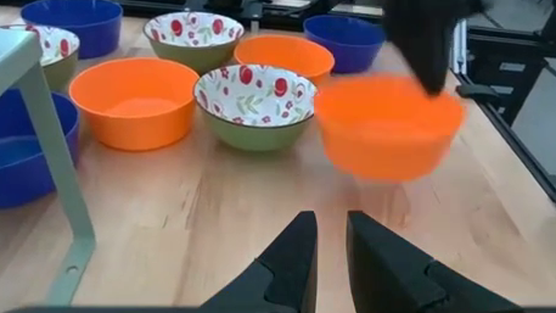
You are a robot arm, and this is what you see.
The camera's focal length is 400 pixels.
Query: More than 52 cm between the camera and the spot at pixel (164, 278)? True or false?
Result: false
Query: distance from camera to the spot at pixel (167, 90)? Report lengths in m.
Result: 0.440 m
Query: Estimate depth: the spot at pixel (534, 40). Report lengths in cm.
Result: 70.1 cm
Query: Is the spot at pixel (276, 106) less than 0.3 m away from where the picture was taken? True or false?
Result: false
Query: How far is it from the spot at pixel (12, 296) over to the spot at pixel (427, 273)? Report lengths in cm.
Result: 27.6 cm
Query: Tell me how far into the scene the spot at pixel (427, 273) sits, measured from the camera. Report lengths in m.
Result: 0.067 m
